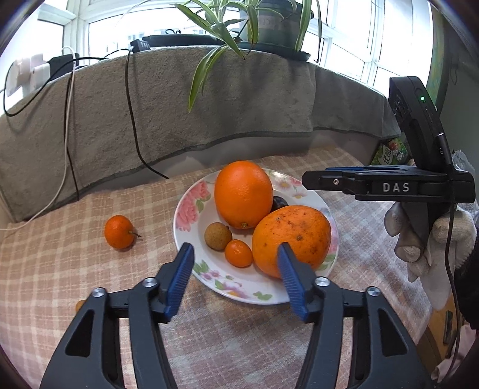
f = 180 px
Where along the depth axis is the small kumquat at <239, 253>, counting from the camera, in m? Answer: 0.168 m
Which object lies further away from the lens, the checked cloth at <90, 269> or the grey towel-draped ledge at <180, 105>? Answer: the grey towel-draped ledge
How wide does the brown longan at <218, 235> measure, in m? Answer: 0.026 m
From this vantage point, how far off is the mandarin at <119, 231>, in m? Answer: 0.164 m
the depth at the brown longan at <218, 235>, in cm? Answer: 17.4 cm
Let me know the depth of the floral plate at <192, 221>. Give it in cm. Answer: 19.0 cm
